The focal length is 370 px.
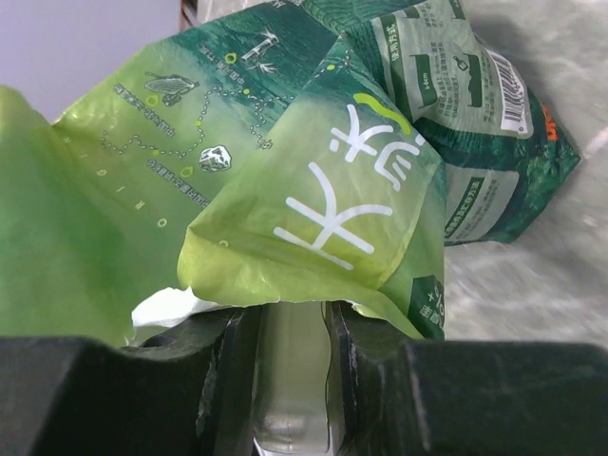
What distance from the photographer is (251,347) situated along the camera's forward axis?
0.328ft

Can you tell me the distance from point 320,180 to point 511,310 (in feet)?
0.56

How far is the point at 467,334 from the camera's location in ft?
0.82

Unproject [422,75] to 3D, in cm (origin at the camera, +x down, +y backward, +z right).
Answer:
(-5.9, -14.6, 4.4)

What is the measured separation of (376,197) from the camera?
0.11 metres

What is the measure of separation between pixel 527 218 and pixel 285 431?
0.15m

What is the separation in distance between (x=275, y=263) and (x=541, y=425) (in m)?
0.08

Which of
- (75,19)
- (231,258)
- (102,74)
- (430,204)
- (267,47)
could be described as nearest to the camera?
(231,258)

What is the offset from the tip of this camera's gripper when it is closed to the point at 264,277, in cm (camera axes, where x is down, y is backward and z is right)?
(-0.5, 5.2, -0.7)

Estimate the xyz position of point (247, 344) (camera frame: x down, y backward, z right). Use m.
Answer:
(0.030, -0.095, -0.016)

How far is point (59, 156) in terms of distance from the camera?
0.401 ft

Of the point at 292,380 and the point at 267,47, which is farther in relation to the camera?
the point at 267,47

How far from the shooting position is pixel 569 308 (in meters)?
0.19

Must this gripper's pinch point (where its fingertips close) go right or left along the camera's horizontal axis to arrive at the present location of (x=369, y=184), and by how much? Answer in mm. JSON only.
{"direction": "right", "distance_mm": 23}

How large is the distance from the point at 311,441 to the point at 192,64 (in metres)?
0.13

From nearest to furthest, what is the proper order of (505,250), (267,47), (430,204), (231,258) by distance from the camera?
(231,258) < (430,204) < (267,47) < (505,250)

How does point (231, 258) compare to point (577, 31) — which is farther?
point (577, 31)

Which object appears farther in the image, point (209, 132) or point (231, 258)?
point (209, 132)

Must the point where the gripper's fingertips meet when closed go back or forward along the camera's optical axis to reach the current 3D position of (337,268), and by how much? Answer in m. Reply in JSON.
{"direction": "back", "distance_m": 0.043}

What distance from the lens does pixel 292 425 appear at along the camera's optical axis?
0.11 m

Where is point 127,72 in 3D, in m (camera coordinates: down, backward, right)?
(-0.057, -0.137, -0.068)

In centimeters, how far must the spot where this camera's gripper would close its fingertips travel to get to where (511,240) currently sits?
12.5

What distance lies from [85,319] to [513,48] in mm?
222

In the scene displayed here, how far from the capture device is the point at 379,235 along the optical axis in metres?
0.11

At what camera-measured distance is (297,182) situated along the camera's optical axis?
0.365 ft

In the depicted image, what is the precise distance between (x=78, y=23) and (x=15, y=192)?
529 mm

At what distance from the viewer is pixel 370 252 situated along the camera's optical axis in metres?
0.11
